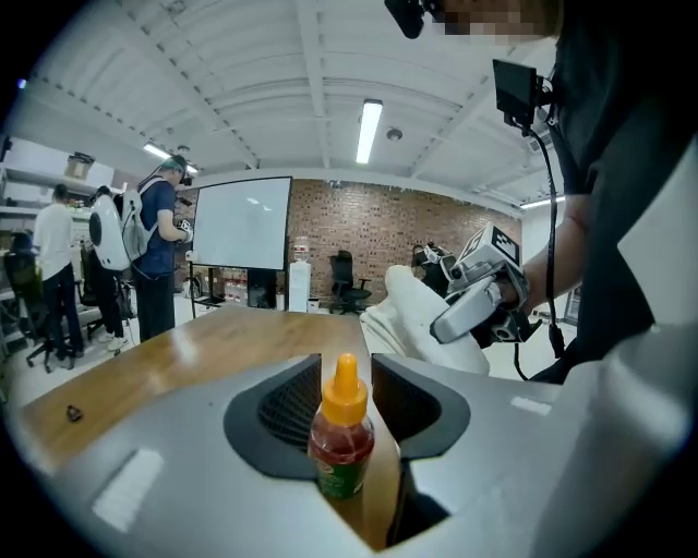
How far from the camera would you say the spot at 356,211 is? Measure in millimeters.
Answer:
3102 millimeters.
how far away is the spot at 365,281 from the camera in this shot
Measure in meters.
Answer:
3.075 meters.
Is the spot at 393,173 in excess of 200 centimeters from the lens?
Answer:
Yes.
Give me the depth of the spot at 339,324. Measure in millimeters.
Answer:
590 millimeters.
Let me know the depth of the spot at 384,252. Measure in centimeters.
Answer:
317.8 centimeters.
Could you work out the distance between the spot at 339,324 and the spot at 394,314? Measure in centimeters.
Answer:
44.2 centimeters.
